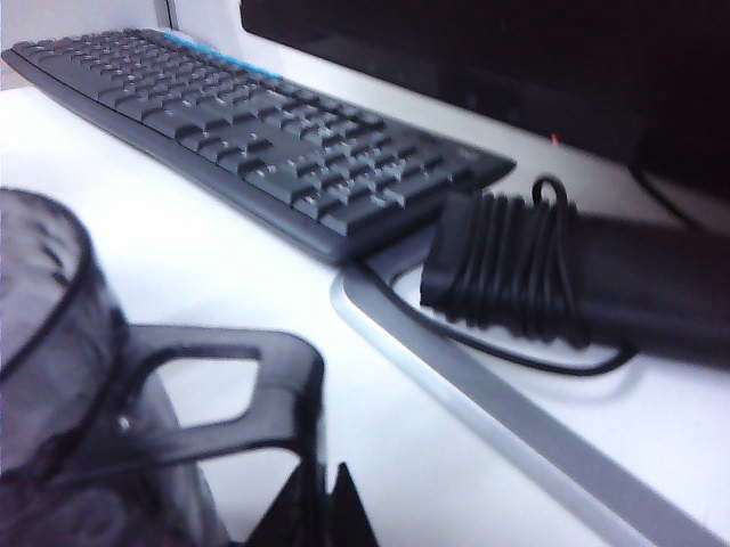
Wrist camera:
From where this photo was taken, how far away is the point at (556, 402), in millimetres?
roughly 185 millimetres
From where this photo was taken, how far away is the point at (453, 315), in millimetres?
roughly 208 millimetres
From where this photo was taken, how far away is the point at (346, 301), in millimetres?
roughly 223 millimetres
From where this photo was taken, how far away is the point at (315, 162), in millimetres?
roughly 276 millimetres
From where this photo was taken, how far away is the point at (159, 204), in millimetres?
roughly 294 millimetres
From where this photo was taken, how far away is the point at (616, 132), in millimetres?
roughly 153 millimetres
